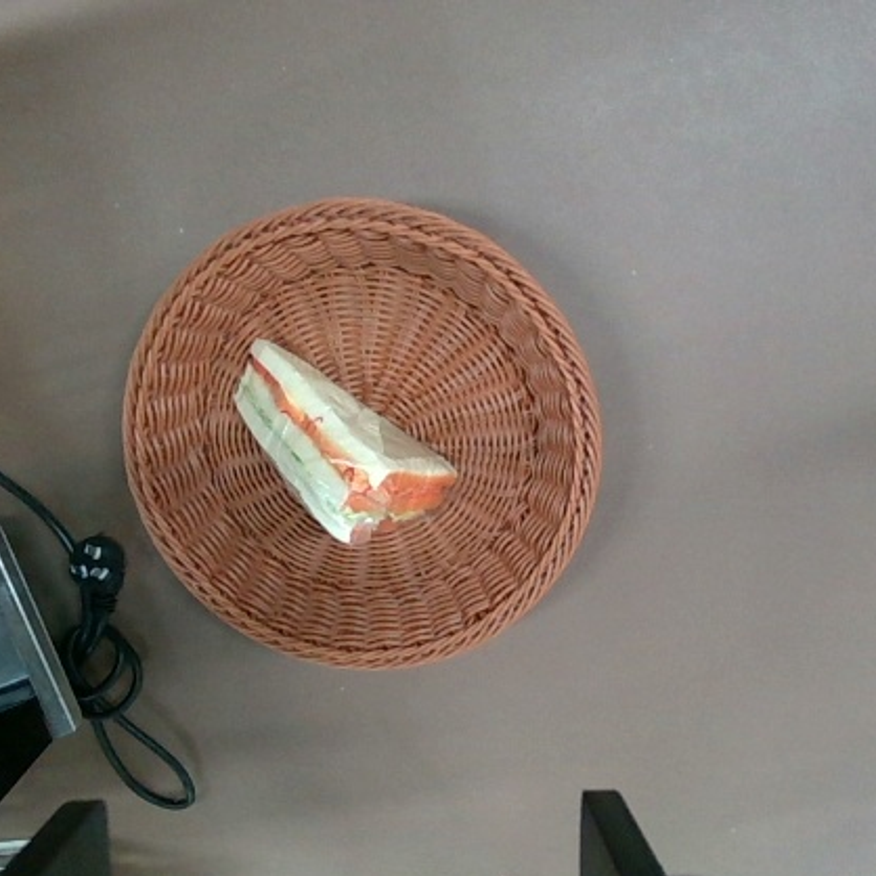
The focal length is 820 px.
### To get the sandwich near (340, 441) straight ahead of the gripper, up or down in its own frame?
up

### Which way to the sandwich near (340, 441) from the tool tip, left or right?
left

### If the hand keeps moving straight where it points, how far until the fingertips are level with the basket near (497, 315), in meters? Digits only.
0.358

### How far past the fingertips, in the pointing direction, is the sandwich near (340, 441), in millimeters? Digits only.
293

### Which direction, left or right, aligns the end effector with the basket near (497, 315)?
right

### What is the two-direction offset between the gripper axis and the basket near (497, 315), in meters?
0.037 right; 0.116 up

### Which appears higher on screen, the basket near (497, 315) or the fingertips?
the basket near (497, 315)

